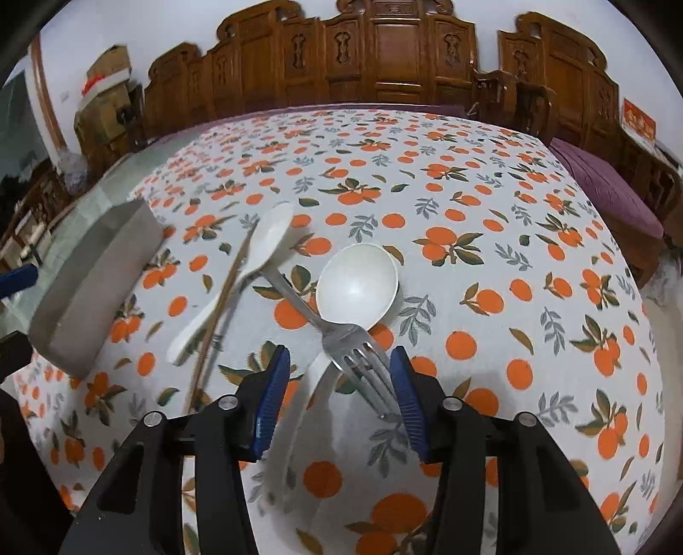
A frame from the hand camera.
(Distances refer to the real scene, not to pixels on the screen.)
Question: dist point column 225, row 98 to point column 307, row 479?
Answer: 64.2 inches

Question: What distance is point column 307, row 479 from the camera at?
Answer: 4.4 inches

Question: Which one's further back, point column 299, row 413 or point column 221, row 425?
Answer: point column 299, row 413

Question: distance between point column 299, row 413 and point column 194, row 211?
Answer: 10.7 inches

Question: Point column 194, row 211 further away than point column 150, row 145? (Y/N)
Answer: N

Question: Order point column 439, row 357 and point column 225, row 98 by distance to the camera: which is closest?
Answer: point column 439, row 357

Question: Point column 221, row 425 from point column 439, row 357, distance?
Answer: 5.0 inches

